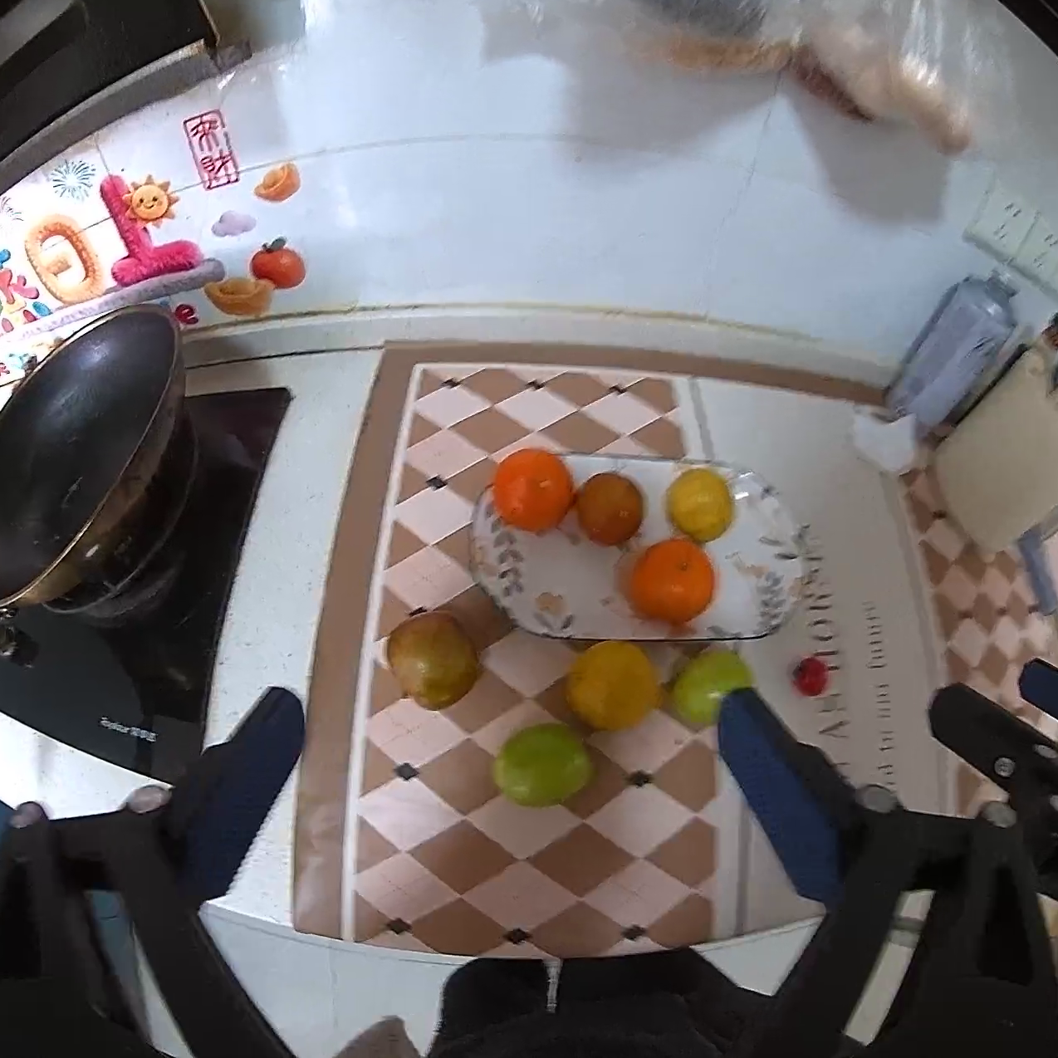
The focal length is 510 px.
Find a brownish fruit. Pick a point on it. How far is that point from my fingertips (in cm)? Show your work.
Where the fingertips would meet: pixel (507, 675), depth ≈ 13.1 cm
Brownish fruit: pixel (433, 658), depth ≈ 31.3 cm
Ahead = object depth − fingertip depth = 31.3 − 13.1 = 18.2 cm
Right of the fingertips ≈ -4.7 cm
Down from the fingertips ≈ 3.9 cm
Straight-line distance = √(ahead² + right² + down²) = √(18.2² + (-4.7)² + 3.9²) = 19.2 cm
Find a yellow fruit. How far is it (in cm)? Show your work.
Position in the image: (613, 688)
Edge pixels: (575, 711), (649, 661)
Apparent span = √((649 − 575)² + (711 − 661)²) = 89 px
Physical span ≈ 5.8 cm
Depth = focal length × physical span / apparent span = 510 × 5.8 / 89 = 33.2 cm
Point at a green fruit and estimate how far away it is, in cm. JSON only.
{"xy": [544, 763], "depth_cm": 29.4}
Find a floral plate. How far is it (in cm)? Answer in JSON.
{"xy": [557, 583], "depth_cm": 39.1}
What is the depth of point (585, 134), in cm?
30.8
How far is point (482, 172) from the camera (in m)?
0.347
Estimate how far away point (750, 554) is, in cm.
40.1
